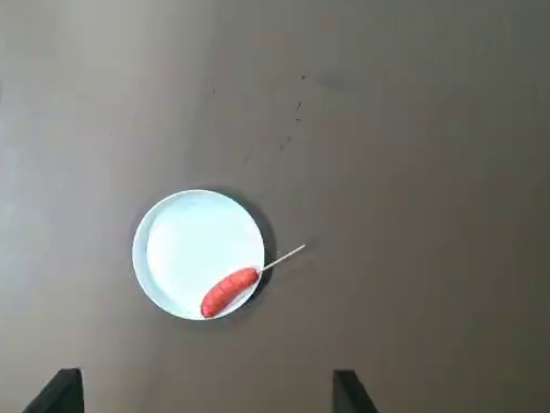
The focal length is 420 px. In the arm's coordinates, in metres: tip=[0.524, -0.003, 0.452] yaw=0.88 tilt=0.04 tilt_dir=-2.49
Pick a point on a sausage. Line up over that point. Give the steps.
Sausage: at (238, 281)
Spot straight below the gripper: (240, 231)
Error right in the image ≈ -0.003 m
Error up in the image ≈ -0.066 m
Image right, in the arm's axes = (cos(yaw), sin(yaw)) = (cos(0.88), sin(0.88)) = (0.637, 0.771)
Image up, in the arm's axes = (-sin(yaw), cos(yaw)) = (-0.771, 0.637)
Move = error right × image right + error up × image up = -0.003 × (0.637, 0.771) + (-0.066) × (-0.771, 0.637) = (0.049, -0.044) m
New position = tip + move = (0.524, -0.003) + (0.049, -0.044) = (0.573, -0.047) m
Length of the move = √(0.049² + (-0.044)²) = 0.066 m
Lined up to begin with (within 0.02 m)? 0.066 ≥ 0.02, so no
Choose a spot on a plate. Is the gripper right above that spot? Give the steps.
Plate: at (196, 235)
Spot straight below the gripper: (240, 231)
Error right in the image ≈ -0.062 m
Error up in the image ≈ -0.006 m
Image right, in the arm's axes = (cos(yaw), sin(yaw)) = (cos(0.88), sin(0.88)) = (0.637, 0.771)
Image up, in the arm's axes = (-sin(yaw), cos(yaw)) = (-0.771, 0.637)
Move = error right × image right + error up × image up = -0.062 × (0.637, 0.771) + (-0.006) × (-0.771, 0.637) = (-0.035, -0.052) m
New position = tip + move = (0.524, -0.003) + (-0.035, -0.052) = (0.489, -0.055) m
Length of the move = √((-0.035)² + (-0.052)²) = 0.063 m
Lined up (within 0.02 m)? 0.063 ≥ 0.02, so no
